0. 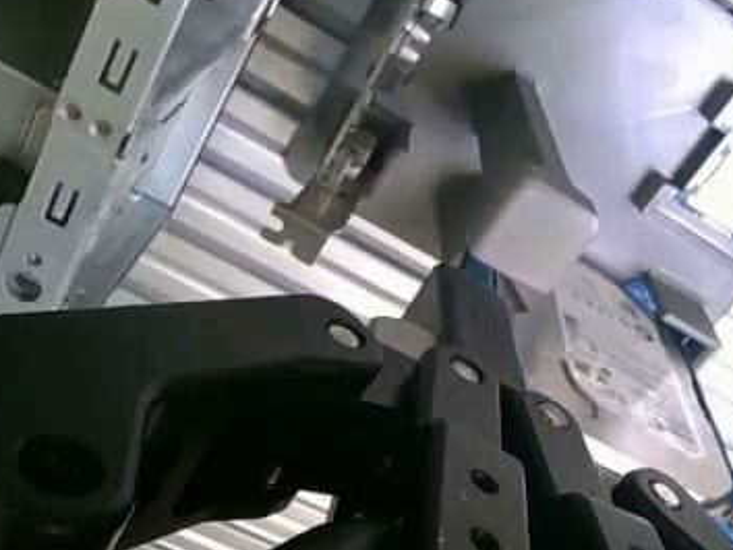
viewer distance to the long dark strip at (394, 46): 26.9cm
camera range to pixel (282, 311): 11.1cm
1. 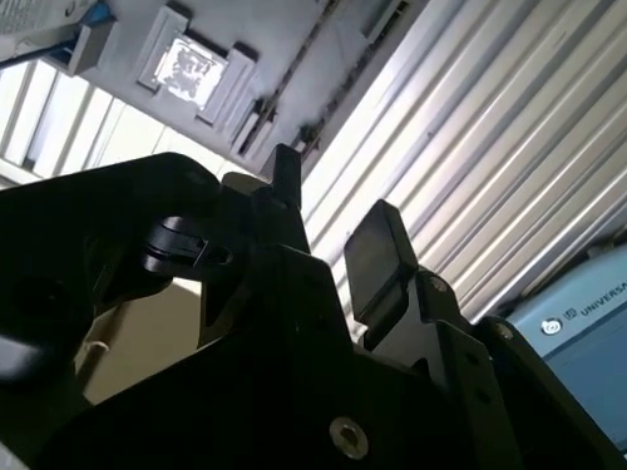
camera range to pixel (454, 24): 31.2cm
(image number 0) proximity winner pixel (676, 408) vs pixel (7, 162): pixel (7, 162)
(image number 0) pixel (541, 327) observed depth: 29.4cm
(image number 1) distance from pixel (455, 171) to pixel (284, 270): 30.4cm
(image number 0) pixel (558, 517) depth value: 9.7cm
